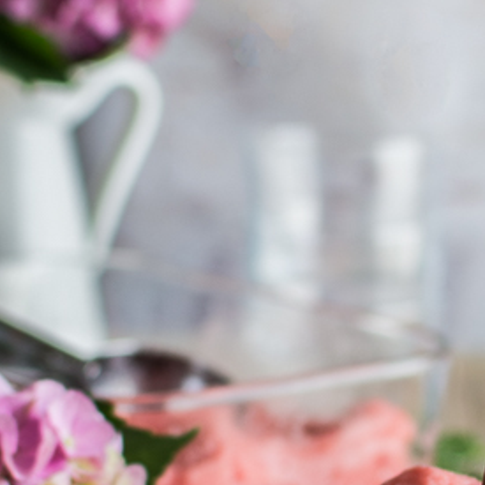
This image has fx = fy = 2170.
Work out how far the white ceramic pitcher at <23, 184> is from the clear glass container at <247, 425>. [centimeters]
28.5 centimeters.
